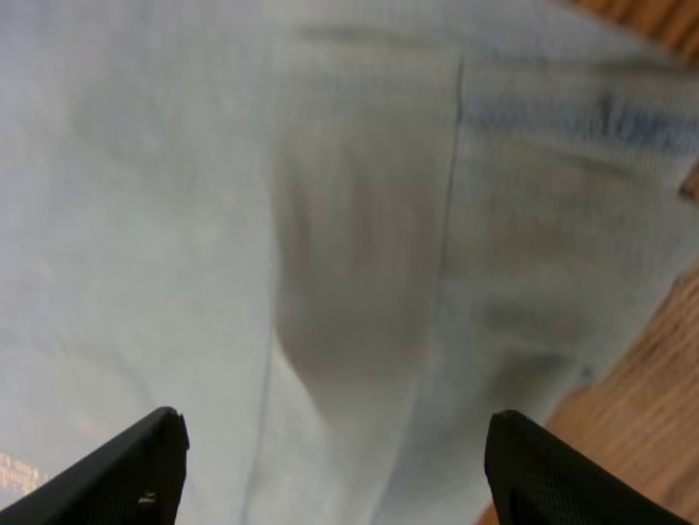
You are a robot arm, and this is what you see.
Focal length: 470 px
[request] camera-to-point at (117, 388) minus camera-to-point at (283, 114)? No need to be exact.
[reply] about 52 millimetres
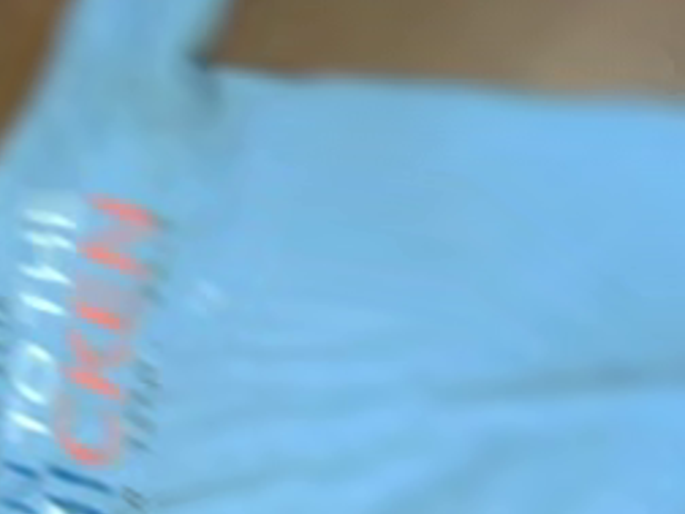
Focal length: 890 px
[request] camera-to-point at (80, 248) minus camera-to-point at (572, 186)? No need to be exact.
[reply] about 146 millimetres
